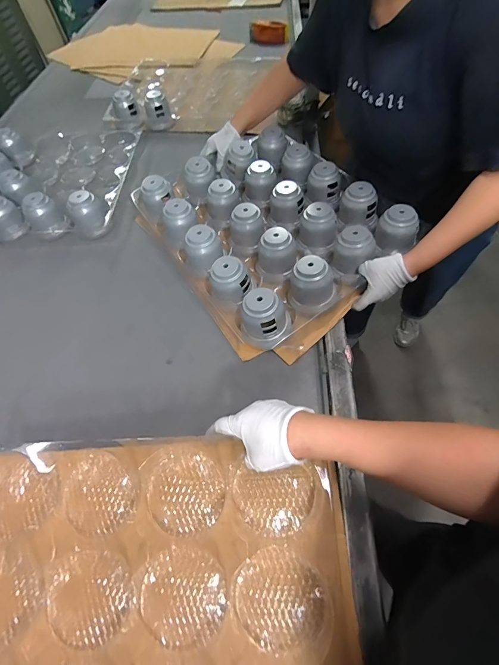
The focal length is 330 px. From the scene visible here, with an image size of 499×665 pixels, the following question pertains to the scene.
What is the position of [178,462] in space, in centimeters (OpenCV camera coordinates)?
(-8.8, 16.2, 41.6)

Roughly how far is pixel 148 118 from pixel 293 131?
0.478 m

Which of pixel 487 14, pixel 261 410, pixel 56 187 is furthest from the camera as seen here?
pixel 56 187

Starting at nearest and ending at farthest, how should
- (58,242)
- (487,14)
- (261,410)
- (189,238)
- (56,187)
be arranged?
(261,410) → (487,14) → (189,238) → (58,242) → (56,187)

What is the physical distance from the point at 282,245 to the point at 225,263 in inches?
4.77

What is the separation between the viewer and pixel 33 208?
0.780 meters

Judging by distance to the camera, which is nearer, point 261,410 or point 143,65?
point 261,410

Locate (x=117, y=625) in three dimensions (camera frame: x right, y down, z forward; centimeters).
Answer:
(-14.6, 32.3, 36.8)

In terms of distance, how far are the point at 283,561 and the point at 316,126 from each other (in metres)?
1.144

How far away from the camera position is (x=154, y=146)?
105.0cm

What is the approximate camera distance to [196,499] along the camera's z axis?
1.321ft

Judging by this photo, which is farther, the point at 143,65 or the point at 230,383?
the point at 143,65

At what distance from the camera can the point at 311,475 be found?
407mm

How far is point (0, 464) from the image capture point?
0.426 metres

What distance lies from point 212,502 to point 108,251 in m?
0.600

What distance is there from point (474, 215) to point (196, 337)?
0.513 m

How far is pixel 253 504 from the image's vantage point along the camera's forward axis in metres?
0.396

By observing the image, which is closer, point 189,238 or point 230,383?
point 230,383

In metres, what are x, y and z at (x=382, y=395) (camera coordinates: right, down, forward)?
(0.609, 0.290, 1.532)

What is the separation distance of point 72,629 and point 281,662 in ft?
0.757

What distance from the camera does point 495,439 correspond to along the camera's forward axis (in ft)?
0.954

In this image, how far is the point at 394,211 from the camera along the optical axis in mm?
635

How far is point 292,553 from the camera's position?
37.5 cm
